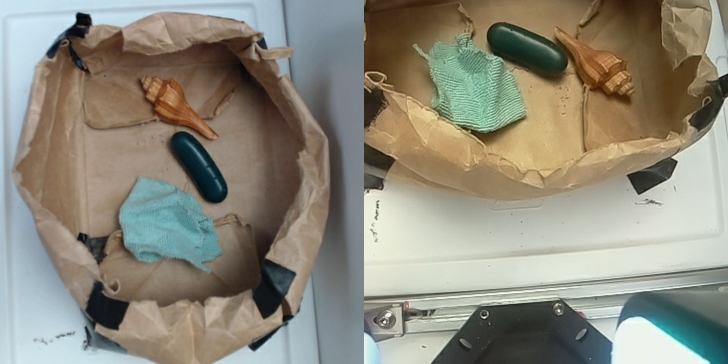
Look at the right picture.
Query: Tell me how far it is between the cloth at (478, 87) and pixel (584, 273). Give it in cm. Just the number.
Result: 17.8
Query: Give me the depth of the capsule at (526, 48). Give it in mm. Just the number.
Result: 284
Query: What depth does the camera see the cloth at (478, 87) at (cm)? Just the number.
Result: 26.6
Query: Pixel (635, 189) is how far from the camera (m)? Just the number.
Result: 0.299
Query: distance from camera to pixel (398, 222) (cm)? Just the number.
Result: 26.3
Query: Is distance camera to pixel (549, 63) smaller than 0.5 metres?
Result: Yep.
